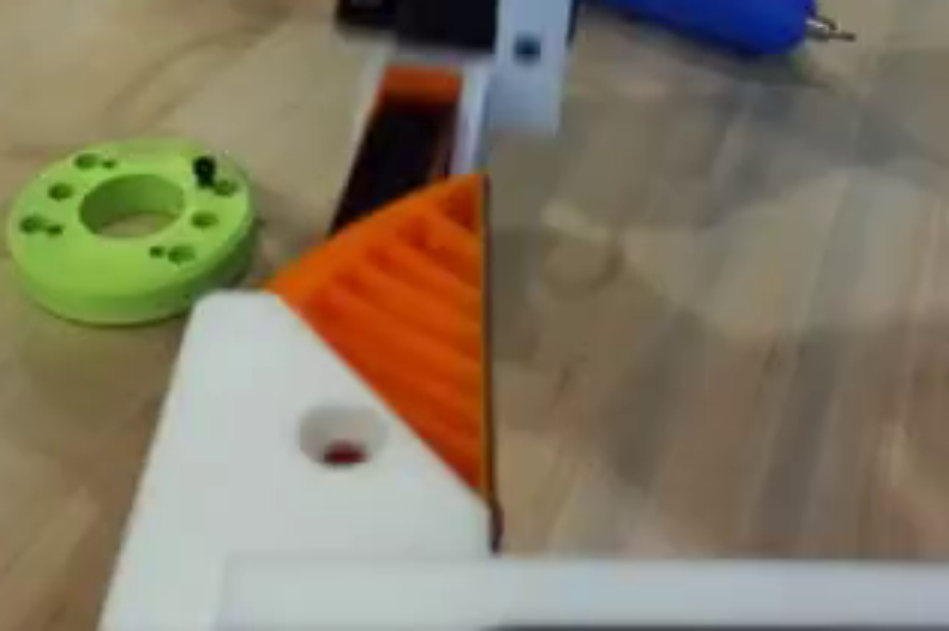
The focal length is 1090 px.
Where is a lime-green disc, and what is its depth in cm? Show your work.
Location: (127, 223)
Edges: (4, 231), (253, 231)
Span in the image = 253 − 4 = 249 px
Real span ≈ 8.8 cm
Depth = focal length × real span ÷ span in the image = 1090 × 8.8 ÷ 249 = 38.5 cm
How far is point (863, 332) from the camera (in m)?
0.404
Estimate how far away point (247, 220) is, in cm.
40.6
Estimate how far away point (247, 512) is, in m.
0.121
